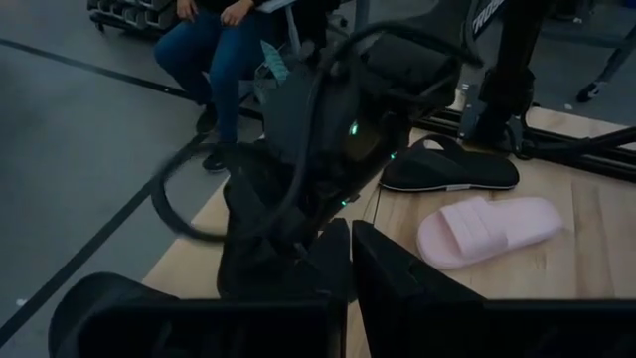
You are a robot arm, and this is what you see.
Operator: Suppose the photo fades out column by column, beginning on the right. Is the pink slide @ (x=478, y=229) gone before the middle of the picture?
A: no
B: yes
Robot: B
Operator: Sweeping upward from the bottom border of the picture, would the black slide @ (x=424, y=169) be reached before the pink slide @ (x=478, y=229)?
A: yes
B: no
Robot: B
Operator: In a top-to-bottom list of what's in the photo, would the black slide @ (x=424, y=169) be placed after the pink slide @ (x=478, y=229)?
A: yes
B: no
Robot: B
